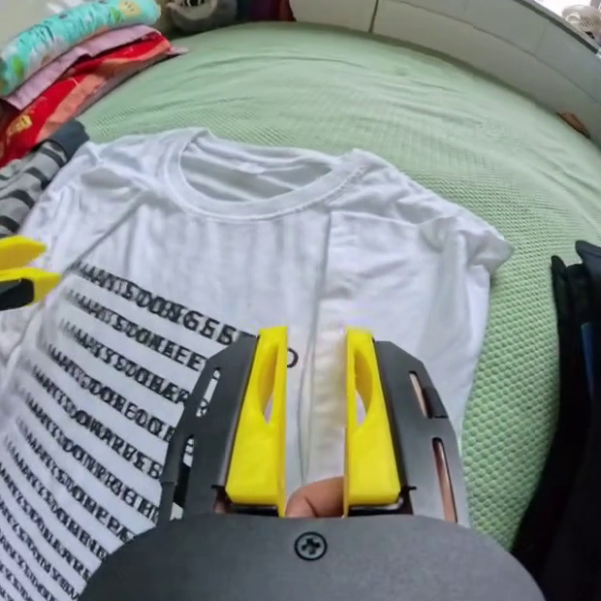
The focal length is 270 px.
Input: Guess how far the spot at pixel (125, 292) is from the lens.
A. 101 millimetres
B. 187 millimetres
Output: B. 187 millimetres
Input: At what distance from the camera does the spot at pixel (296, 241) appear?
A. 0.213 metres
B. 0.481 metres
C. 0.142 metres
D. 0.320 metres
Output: A. 0.213 metres
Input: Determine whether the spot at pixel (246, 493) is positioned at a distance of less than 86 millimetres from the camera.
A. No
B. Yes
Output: B. Yes
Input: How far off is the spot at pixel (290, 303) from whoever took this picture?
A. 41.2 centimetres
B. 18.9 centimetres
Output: B. 18.9 centimetres
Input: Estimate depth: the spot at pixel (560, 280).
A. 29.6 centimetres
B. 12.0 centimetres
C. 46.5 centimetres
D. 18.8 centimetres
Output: D. 18.8 centimetres
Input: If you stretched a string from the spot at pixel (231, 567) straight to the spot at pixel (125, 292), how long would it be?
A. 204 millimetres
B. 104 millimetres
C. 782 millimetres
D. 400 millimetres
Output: A. 204 millimetres
